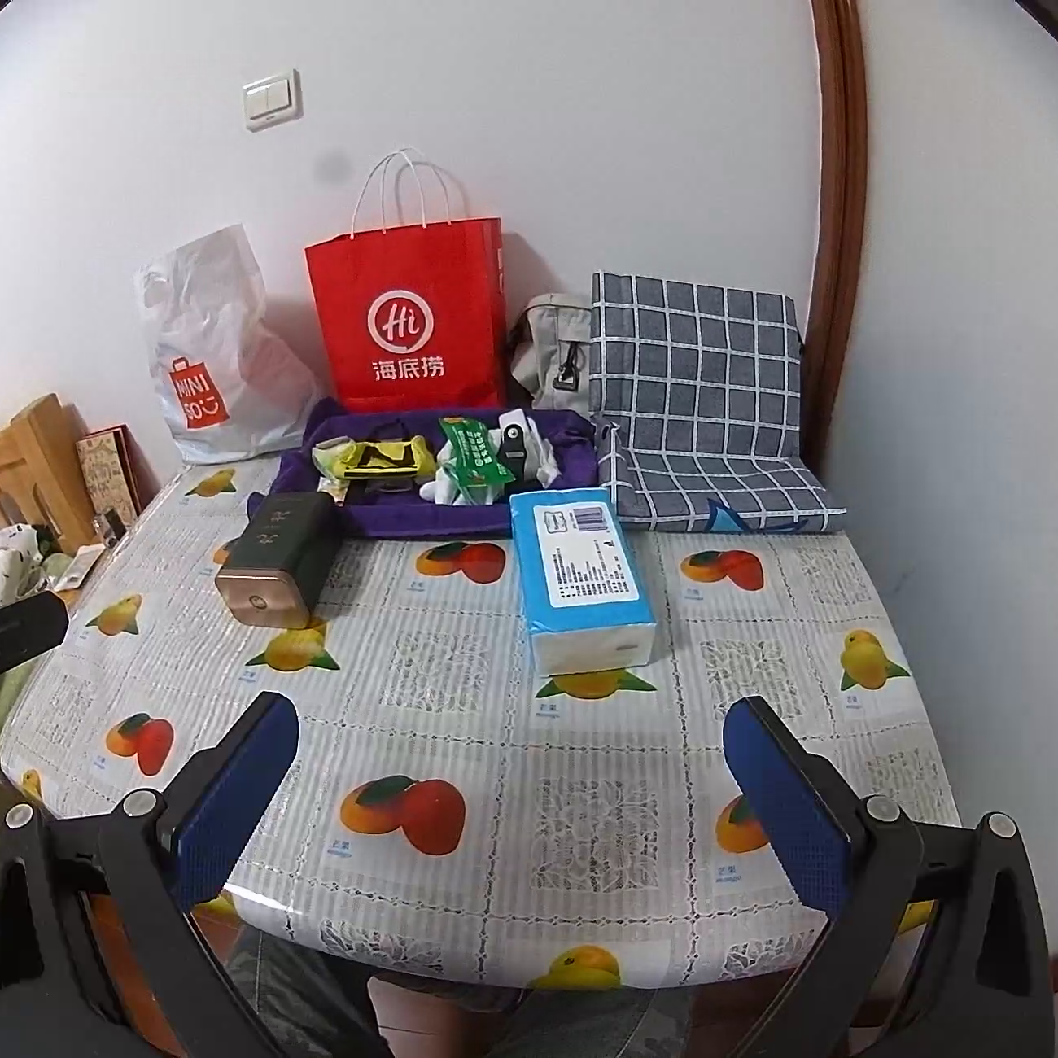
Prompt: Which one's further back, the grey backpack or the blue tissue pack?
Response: the grey backpack

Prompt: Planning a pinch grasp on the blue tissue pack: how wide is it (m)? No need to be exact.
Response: 0.09 m

